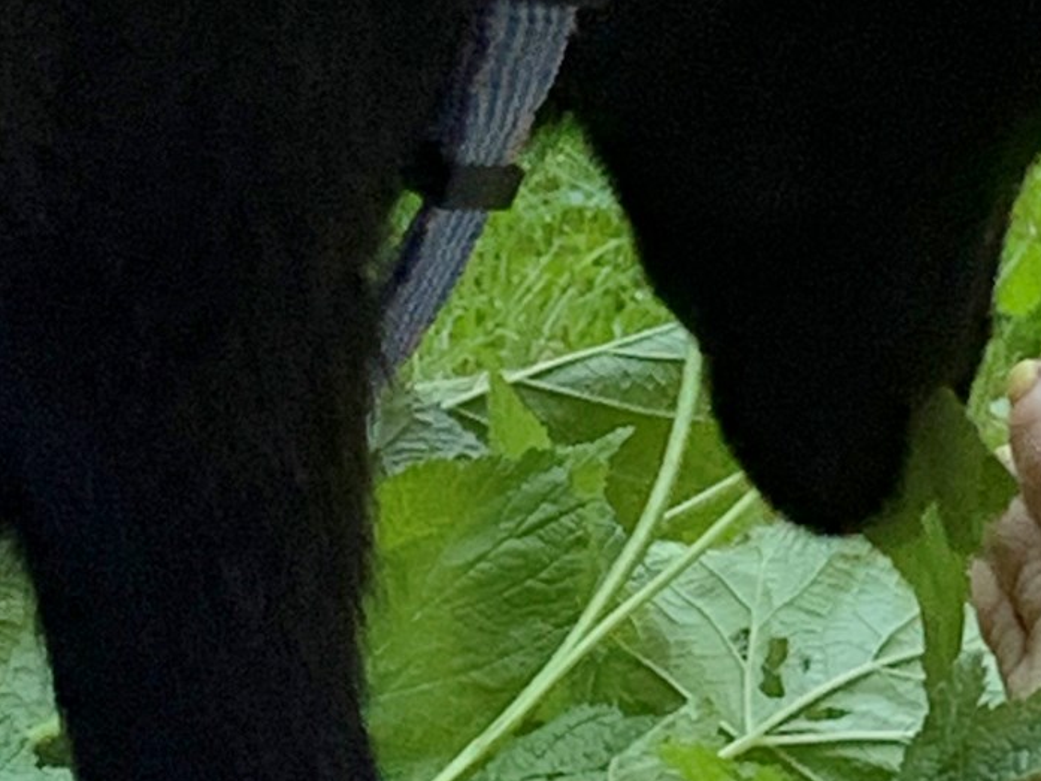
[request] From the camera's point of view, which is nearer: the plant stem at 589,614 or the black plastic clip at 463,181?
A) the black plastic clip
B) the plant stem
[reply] A
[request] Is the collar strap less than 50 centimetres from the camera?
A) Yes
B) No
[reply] B
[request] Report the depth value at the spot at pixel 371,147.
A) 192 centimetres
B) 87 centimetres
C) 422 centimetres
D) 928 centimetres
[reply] B
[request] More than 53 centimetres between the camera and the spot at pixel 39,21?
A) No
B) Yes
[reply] B
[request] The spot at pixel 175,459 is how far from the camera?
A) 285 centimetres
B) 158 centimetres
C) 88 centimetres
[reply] C
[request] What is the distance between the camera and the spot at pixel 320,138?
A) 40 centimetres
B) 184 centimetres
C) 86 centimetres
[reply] C
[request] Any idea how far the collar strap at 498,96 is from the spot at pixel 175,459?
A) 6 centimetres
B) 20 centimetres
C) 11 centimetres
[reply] C
